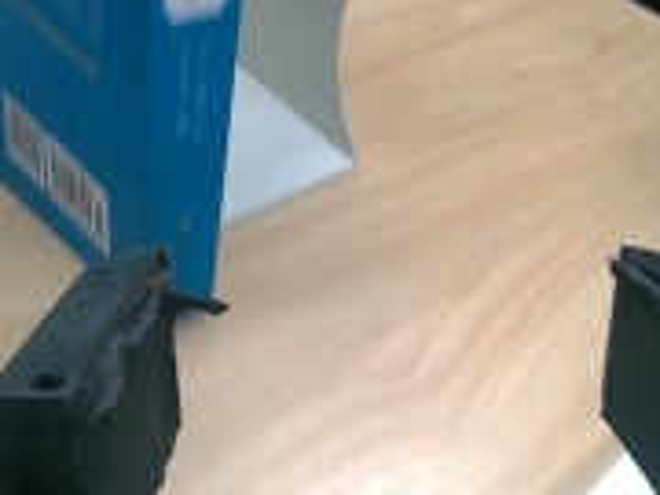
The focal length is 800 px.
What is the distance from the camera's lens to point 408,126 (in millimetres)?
391

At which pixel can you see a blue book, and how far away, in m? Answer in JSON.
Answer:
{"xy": [64, 1], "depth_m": 0.220}

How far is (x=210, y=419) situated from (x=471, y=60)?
0.891 feet

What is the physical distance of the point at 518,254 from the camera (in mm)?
339

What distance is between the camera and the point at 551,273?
335 mm

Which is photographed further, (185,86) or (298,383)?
(298,383)

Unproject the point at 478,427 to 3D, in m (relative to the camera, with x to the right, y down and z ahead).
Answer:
(0.051, 0.062, 0.274)

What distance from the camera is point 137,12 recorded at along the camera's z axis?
7.69 inches

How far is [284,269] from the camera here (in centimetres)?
30.9

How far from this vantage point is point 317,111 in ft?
1.200

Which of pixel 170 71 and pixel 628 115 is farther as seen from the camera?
pixel 628 115

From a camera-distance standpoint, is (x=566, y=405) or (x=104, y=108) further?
(x=566, y=405)

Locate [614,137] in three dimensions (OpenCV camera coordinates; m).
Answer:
(0.147, -0.057, 0.416)

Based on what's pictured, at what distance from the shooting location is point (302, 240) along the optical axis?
32.2 cm

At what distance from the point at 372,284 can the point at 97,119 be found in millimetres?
126

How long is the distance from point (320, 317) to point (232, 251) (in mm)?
45

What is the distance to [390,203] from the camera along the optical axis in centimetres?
34.7

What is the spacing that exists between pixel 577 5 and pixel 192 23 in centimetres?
38.3
